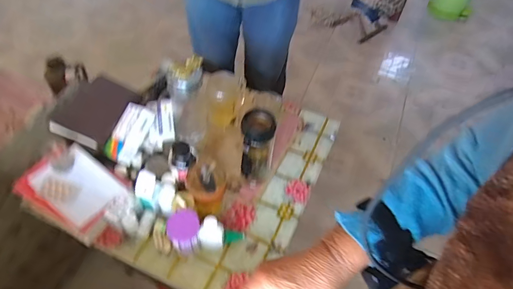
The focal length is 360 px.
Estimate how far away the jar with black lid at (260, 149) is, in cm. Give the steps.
Endpoints: (258, 107), (258, 181)
True span ~ 16.9 cm
Span in pixels = 181 - 107 = 74 px
Distance = focal length * true span / span in pixels = 360 * 16.9 / 74 = 82.2 cm
